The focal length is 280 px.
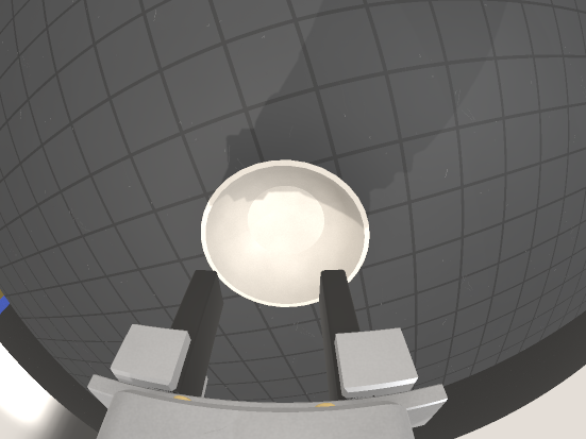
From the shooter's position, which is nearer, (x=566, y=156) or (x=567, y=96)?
(x=567, y=96)

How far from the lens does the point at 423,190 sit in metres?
0.181

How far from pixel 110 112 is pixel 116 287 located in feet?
0.530

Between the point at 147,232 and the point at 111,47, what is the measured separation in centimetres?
14.1

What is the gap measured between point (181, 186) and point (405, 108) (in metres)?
0.158

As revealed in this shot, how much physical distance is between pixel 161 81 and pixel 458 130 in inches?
7.90

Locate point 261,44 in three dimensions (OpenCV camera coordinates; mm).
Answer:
(-19, -103, 141)

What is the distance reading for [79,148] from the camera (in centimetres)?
16.6

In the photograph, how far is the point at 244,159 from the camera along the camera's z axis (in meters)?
0.173

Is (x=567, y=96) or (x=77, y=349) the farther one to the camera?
(x=77, y=349)

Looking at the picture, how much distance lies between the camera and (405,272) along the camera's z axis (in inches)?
8.34

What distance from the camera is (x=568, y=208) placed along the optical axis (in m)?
0.186

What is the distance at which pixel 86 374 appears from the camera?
319 mm

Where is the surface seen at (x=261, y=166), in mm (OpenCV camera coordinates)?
(-16, -27, 141)

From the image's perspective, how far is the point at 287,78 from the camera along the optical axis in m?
0.150

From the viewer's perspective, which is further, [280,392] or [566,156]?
[280,392]

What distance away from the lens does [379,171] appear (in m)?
0.175

